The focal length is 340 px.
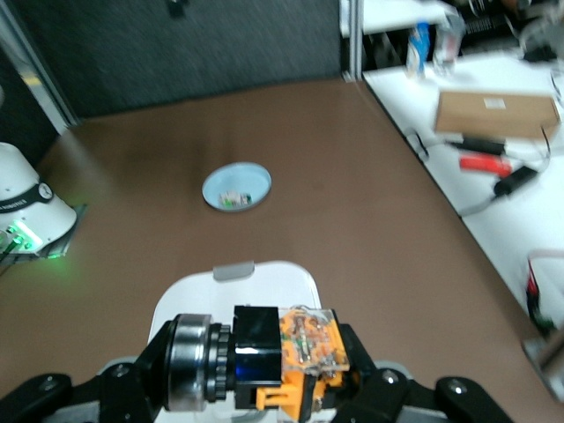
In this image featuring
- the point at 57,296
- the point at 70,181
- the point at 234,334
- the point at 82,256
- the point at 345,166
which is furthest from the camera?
the point at 70,181

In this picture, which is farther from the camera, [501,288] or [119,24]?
[119,24]

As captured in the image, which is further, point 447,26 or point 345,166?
point 447,26

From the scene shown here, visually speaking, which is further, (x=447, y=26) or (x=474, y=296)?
(x=447, y=26)

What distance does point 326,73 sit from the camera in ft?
4.677

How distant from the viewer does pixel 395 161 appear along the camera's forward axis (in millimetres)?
938

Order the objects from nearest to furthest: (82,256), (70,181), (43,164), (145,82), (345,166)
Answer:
(82,256)
(345,166)
(70,181)
(43,164)
(145,82)

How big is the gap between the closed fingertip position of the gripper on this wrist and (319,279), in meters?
0.530

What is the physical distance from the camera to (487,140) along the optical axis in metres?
0.940

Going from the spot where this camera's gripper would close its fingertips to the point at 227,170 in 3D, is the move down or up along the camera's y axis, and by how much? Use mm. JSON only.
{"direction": "up", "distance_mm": 179}

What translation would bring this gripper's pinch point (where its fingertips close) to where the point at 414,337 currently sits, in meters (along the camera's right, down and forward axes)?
(0.232, 0.150, 0.411)

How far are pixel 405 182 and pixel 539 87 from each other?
2.304ft

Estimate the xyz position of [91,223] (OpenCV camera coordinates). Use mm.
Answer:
(-513, 27, 902)

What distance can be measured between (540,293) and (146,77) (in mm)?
1433

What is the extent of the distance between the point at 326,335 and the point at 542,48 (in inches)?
67.11

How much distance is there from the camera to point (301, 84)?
54.82 inches

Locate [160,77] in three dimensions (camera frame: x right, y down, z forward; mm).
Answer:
(-495, -546, 1360)

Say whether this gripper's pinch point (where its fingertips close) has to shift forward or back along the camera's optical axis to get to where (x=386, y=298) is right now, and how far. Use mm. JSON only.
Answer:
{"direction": "forward", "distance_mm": 470}

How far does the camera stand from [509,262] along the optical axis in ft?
2.157

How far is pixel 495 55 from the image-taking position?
1371 mm

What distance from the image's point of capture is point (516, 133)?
3.091 feet

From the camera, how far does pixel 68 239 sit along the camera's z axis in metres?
0.867

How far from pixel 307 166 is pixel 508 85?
0.799 meters

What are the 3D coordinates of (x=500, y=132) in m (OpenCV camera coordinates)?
(0.611, -0.228, 0.957)

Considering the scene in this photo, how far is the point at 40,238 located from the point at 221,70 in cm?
90.5

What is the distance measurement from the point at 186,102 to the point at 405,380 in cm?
145.6

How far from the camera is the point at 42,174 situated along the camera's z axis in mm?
1123
